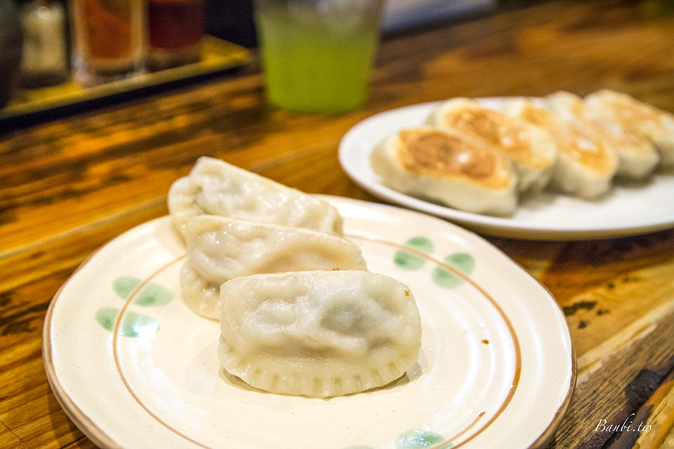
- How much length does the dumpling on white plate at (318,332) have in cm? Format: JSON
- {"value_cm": 7.3}
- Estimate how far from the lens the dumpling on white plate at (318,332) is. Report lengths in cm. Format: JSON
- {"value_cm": 35.4}
